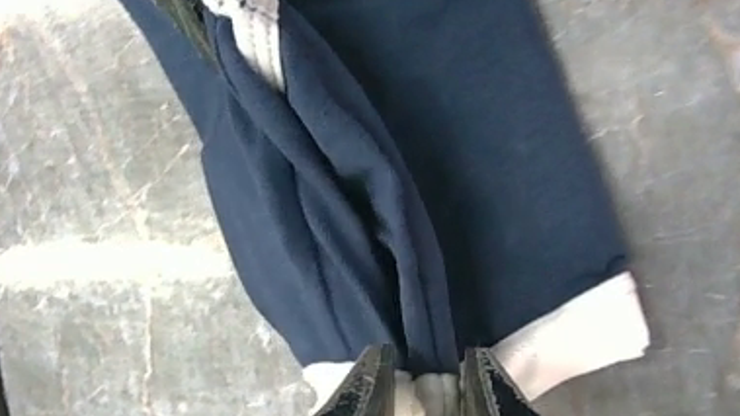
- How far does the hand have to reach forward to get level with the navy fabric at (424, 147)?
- 57 mm forward.
